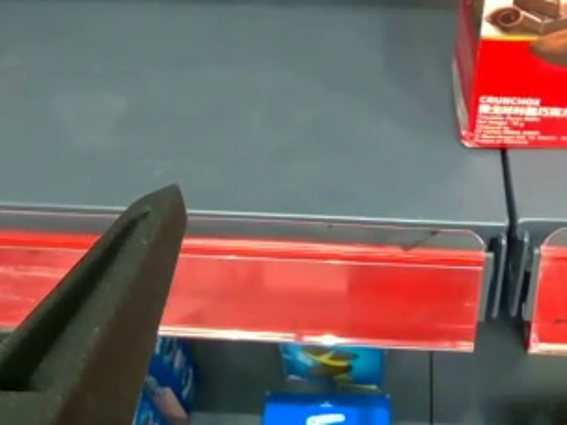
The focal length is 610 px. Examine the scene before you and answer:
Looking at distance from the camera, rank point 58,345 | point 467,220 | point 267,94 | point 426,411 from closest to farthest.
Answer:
point 58,345 → point 467,220 → point 267,94 → point 426,411

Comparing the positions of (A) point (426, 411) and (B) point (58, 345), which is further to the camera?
(A) point (426, 411)

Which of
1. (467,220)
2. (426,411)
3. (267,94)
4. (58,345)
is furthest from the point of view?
(426,411)

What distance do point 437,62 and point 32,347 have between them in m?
0.212

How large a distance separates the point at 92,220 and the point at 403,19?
16.1cm

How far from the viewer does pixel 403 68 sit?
0.834 ft

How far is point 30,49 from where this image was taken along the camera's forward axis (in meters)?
0.293

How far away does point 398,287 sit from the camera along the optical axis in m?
0.201

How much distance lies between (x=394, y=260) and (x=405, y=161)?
0.041 m

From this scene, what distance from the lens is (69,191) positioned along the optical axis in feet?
0.755

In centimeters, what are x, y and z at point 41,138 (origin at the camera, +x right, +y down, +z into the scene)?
(-9.0, -2.8, 25.1)

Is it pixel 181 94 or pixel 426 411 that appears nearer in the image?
pixel 181 94

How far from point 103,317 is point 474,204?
14.3 centimetres

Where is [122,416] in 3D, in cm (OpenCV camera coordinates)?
(-2.3, 3.0, 9.4)

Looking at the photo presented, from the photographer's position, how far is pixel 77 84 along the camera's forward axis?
0.891 ft

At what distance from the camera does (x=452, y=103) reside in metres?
0.237

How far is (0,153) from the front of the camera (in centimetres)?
24.8

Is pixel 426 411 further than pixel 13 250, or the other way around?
pixel 426 411

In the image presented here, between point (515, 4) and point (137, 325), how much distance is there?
140 mm

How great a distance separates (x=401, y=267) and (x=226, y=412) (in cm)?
42.7

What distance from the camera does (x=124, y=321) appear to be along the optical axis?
0.314 feet

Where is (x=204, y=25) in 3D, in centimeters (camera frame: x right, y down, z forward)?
(-3.5, -8.6, 29.2)

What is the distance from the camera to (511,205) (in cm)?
19.8
